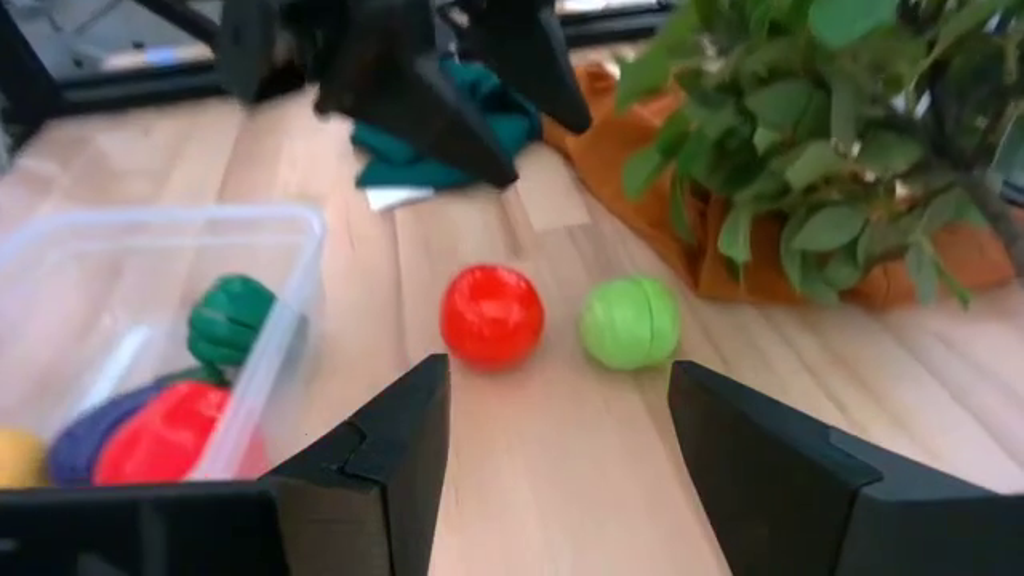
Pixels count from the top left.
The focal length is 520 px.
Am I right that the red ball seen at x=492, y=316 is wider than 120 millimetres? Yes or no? No.
